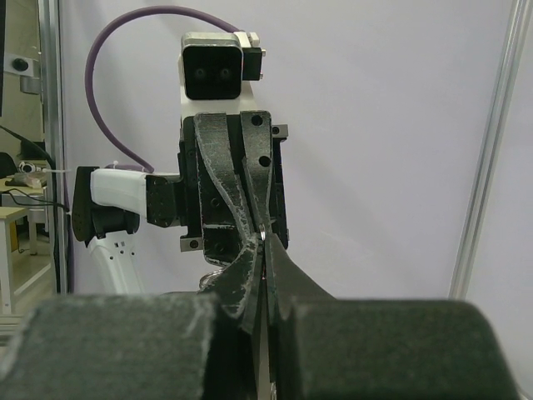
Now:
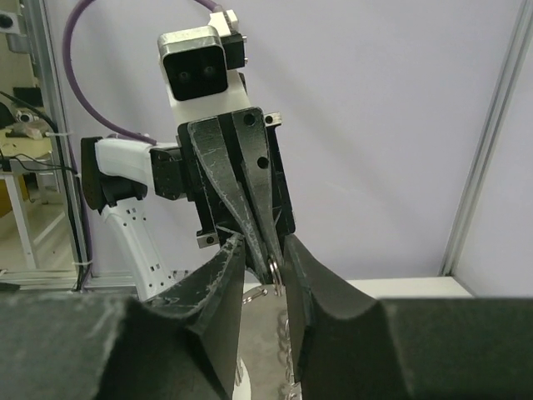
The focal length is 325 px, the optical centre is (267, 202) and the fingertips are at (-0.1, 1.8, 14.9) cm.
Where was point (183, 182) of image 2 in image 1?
[177, 204]
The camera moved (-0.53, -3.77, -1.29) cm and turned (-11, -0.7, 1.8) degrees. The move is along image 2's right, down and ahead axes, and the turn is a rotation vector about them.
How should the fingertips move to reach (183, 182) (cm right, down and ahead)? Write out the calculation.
In image 1: (177, 204)
Lens distortion: small
Corrected for the turn = (177, 204) rotated by (11, 0.7, -1.8) degrees = (179, 144)
Disparity in y = 144 − 182 = -38 px
Pixels from centre = 144 − 202 = -58 px
Depth = (focal length × move down − pixels from centre × move ahead) ÷ disparity = (325 × (-3.77) − (-58) × (-1.29)) ÷ (-38) = (-1225.25 − 74.82) ÷ (-38) = -1300.07 ÷ (-38) = 34.2 cm
Right of the camera = (x − centre x) × depth ÷ focal length = (183 − 267) × 34.2 ÷ 325 = -8.8 cm
Down from the camera = (y − centre y) × depth ÷ focal length = (182 − 202) × 34.2 ÷ 325 = -2.1 cm
From the fingertips = (right, down, depth) − fingertips = (-8.8, -2.1, 34.2) − (-0.1, 1.8, 14.9) = (-8.7, -3.9, 19.3) cm
Between the fingers? no
